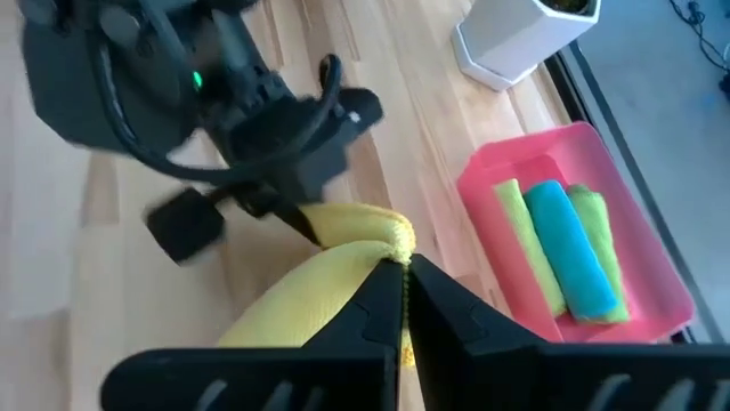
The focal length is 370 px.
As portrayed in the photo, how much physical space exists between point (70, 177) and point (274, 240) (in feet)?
0.646

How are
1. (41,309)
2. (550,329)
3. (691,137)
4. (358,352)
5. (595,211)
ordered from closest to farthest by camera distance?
(358,352) → (41,309) → (550,329) → (595,211) → (691,137)

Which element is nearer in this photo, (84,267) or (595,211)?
(84,267)

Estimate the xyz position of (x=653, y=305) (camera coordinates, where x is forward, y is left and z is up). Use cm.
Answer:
(43.6, -33.7, -11.7)

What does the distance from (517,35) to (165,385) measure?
499mm

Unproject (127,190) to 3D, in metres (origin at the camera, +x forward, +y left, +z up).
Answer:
(0.354, 0.232, 0.016)

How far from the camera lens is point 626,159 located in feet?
6.171

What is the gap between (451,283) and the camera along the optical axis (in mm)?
83

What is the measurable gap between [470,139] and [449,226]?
131 mm

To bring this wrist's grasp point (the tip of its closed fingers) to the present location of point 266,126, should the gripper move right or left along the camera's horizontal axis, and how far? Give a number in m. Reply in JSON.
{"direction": "left", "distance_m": 0.062}

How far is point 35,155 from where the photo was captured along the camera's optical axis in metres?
0.343

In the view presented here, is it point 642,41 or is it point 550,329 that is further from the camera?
point 642,41

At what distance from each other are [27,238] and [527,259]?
0.456 meters

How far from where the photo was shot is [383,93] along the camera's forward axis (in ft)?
1.576

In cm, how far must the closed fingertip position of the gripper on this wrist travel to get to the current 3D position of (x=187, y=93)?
12.9

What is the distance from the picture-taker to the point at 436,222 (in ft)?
1.424

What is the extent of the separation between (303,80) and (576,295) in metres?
0.397

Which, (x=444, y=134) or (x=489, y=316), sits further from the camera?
(x=444, y=134)

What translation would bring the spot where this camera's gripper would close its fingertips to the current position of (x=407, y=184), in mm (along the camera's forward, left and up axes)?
(332, -36, 45)

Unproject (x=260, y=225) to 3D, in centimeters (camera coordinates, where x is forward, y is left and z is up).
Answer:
(37.6, 11.0, -1.9)

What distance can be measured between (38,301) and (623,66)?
2684 millimetres

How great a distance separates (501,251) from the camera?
0.406m

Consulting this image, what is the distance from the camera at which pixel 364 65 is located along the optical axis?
0.488 metres

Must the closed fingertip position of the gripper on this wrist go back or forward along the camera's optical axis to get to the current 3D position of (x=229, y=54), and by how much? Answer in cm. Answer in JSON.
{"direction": "forward", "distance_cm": 5.4}

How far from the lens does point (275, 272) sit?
0.365m

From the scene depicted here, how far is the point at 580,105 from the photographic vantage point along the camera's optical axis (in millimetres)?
537

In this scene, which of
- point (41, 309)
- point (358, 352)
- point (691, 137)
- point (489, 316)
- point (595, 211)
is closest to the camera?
point (358, 352)
